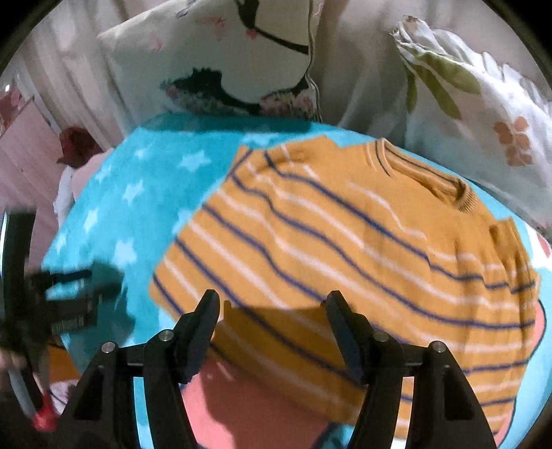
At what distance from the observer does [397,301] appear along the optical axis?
139mm

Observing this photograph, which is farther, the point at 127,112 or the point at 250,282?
the point at 127,112

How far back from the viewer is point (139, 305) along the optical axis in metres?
0.195

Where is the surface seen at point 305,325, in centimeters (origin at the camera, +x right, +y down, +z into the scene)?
(2.4, 6.4, 14.3)

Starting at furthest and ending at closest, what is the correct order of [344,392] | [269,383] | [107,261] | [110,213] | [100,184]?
[100,184] > [110,213] > [107,261] > [269,383] > [344,392]

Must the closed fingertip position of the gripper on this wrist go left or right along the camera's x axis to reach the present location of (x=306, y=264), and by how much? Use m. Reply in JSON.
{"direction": "right", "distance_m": 0.025}

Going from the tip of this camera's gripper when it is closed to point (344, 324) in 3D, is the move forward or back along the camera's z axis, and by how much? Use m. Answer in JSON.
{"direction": "back", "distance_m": 0.044}

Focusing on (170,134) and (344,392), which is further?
(170,134)

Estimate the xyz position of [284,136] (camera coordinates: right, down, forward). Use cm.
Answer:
(1.8, -14.8, 28.6)

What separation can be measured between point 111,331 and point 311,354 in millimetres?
229

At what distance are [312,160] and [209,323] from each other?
19.3 centimetres

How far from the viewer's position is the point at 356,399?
11.3cm

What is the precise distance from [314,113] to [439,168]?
0.721 feet

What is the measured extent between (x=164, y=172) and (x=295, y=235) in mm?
243

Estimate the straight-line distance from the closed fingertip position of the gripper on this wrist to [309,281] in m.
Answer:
0.037

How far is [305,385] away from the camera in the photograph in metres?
0.127

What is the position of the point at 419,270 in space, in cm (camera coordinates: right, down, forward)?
(11.8, 2.6, 13.9)

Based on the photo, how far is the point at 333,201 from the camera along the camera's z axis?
0.571 ft

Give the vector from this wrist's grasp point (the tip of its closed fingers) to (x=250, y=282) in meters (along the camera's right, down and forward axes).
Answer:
(-0.017, -0.004, 0.024)

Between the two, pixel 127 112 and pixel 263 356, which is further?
pixel 127 112

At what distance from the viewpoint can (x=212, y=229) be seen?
18.2 cm

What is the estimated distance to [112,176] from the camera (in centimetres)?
32.1

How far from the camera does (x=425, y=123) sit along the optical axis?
0.662ft

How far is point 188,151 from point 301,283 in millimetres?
278

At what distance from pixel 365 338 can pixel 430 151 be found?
1.012ft

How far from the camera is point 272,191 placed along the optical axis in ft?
0.652

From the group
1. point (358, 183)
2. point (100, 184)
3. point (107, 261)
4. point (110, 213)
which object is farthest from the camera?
point (100, 184)
